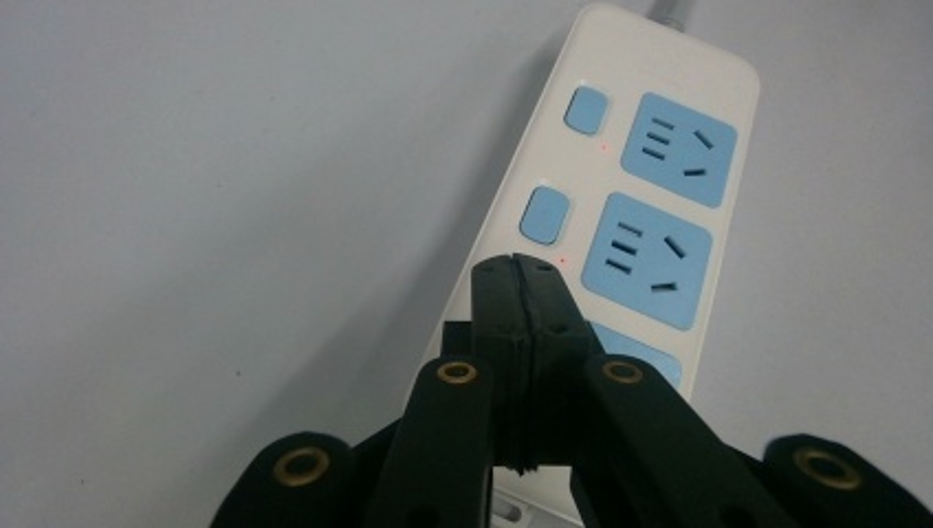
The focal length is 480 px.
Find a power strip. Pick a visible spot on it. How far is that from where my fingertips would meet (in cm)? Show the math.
Where the fingertips would meet: at (507, 295), depth: about 11.4 cm
Power strip: at (612, 203), depth: about 14.7 cm
Forward = object depth - fingertip depth = 14.7 - 11.4 = 3.3 cm
Right of the fingertips: about 3.5 cm
Down from the fingertips: about -2.6 cm
Straight-line distance = sqrt(forward^2 + right^2 + down^2) = sqrt(3.3^2 + 3.5^2 + (-2.6)^2) = 5.5 cm
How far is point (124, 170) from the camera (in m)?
0.165
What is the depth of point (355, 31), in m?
0.195
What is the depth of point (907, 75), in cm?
21.8
